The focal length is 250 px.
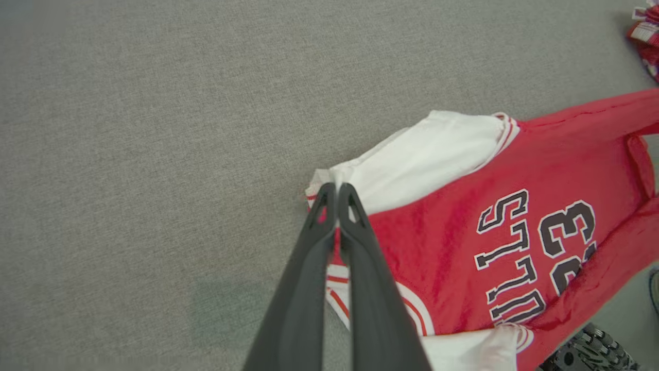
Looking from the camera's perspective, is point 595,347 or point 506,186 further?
point 595,347

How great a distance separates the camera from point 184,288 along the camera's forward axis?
177mm

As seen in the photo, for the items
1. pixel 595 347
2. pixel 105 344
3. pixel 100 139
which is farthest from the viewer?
pixel 595 347

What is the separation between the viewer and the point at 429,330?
0.657 feet

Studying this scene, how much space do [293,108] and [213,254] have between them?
5.17 inches

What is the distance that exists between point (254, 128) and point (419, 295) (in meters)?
0.192

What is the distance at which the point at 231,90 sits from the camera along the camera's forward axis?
8.21 inches

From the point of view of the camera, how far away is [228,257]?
0.185 m

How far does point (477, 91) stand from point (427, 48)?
6.7 cm

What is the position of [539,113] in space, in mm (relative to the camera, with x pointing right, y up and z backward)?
(229, 70, -264)

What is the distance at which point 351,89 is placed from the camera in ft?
0.748

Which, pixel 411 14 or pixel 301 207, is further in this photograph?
pixel 411 14

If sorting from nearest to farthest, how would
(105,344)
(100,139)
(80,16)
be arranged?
(105,344)
(100,139)
(80,16)

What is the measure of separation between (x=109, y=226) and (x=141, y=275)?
0.042 m

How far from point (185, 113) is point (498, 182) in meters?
0.285

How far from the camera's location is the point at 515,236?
0.233 m

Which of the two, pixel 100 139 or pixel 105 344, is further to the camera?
pixel 100 139

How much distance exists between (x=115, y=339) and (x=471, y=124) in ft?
0.929

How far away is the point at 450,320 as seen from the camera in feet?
0.677

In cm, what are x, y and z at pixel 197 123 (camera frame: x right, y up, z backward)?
(-10.4, 4.3, -19.9)

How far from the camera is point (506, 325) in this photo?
21.2cm

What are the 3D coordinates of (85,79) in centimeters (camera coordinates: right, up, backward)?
(-19.6, 7.9, -19.4)

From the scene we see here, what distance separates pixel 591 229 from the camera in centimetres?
25.2
